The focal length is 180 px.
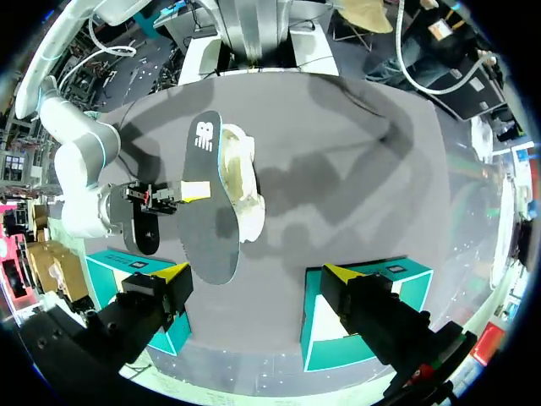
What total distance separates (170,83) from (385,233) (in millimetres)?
1512

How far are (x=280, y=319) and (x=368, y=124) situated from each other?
66.8 cm

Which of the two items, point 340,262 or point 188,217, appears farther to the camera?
point 340,262

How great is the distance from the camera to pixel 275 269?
1.557ft

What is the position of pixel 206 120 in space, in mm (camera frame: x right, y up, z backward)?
(-94, 133, -259)

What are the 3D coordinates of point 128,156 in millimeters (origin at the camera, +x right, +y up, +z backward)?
(-504, 168, -505)

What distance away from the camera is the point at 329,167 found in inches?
18.30

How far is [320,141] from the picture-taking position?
466mm

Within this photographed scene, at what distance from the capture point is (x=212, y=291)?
487 mm

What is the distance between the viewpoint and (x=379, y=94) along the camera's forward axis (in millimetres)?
449

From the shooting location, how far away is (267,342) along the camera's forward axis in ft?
1.558

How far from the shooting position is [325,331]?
45.8 cm

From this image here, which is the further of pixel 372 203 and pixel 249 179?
pixel 372 203

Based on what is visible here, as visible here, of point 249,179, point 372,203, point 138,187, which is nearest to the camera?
point 138,187

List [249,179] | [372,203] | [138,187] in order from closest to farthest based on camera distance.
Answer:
[138,187] < [249,179] < [372,203]

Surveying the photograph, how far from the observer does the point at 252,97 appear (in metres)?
0.476

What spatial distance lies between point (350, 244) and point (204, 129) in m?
0.461

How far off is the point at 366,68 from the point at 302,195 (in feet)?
5.678

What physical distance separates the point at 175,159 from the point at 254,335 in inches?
24.57

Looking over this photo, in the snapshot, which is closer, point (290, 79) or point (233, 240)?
point (233, 240)

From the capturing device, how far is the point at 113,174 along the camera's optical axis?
1.676 ft

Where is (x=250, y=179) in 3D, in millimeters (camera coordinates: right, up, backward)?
(-31, 50, -395)

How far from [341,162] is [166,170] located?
52.0 cm
